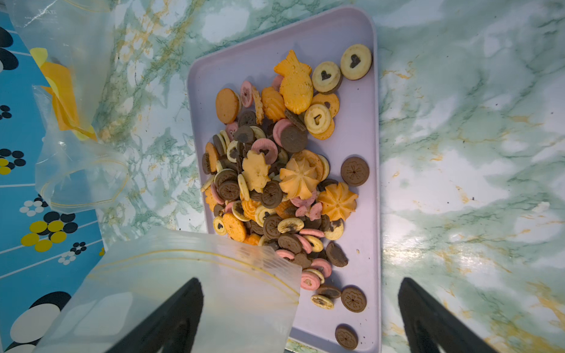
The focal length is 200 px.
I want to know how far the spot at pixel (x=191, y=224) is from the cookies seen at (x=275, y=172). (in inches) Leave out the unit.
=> 8.8
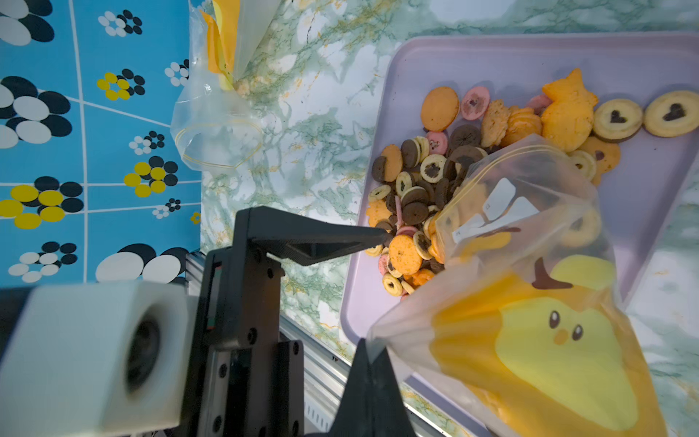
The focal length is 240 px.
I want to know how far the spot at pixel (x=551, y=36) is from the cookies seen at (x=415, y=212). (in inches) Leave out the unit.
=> 7.2
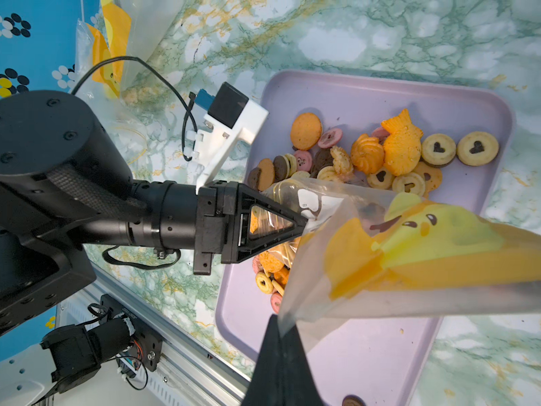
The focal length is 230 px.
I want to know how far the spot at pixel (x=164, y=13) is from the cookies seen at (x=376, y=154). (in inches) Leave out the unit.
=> 15.9
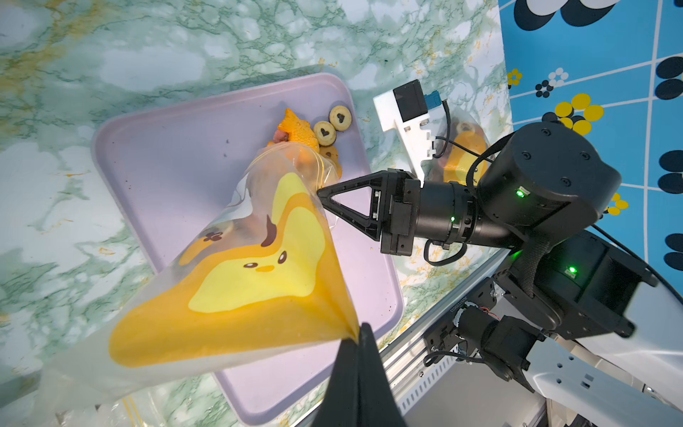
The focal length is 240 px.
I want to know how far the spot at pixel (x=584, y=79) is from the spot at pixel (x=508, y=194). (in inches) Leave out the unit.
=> 18.0
